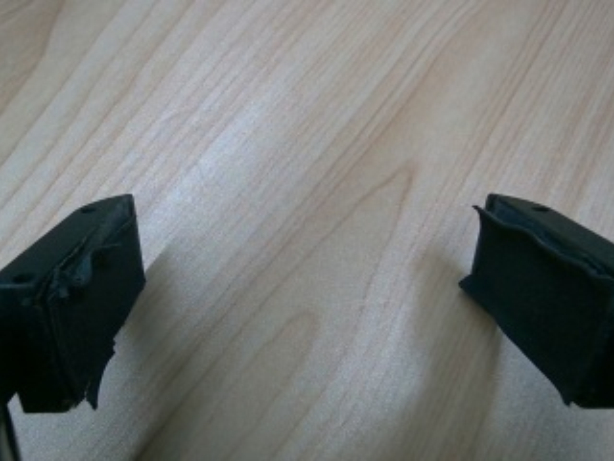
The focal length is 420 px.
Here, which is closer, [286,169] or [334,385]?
[334,385]

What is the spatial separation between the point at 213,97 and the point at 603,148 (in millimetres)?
112

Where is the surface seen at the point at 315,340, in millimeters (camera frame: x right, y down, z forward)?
(2, 25, 95)

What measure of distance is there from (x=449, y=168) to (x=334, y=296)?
0.162ft

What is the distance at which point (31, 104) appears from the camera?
0.379 ft

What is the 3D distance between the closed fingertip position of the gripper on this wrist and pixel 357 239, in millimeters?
13

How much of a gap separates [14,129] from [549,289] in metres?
0.135

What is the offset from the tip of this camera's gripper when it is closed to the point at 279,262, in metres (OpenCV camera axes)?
(-0.010, 0.001, -0.011)

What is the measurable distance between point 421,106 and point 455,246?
1.75 inches

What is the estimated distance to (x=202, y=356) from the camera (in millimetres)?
91

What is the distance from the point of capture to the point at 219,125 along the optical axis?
4.60 inches

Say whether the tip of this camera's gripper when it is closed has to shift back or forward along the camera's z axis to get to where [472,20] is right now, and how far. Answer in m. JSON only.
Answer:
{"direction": "forward", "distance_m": 0.028}

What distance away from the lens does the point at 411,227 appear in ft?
0.355

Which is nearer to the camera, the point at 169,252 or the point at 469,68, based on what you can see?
the point at 169,252

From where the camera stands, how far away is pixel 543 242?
0.233 ft

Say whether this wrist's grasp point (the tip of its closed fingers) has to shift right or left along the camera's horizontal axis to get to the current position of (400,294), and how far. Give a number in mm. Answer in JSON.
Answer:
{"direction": "right", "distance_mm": 19}

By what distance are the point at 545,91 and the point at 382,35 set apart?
0.172 ft

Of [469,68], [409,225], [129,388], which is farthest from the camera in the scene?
[469,68]

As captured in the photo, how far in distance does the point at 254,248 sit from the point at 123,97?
62mm

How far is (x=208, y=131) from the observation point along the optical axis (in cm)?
11.6

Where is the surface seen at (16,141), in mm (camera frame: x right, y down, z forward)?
(-81, -25, 110)

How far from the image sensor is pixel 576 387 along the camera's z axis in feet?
0.214

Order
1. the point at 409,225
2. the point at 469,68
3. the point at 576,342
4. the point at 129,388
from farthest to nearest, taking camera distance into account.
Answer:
the point at 469,68, the point at 409,225, the point at 129,388, the point at 576,342

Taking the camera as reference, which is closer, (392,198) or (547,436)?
(547,436)

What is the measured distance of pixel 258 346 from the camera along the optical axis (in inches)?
3.67

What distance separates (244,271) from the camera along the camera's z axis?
0.100 meters

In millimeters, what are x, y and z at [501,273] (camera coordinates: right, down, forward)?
(37, 8, 82)
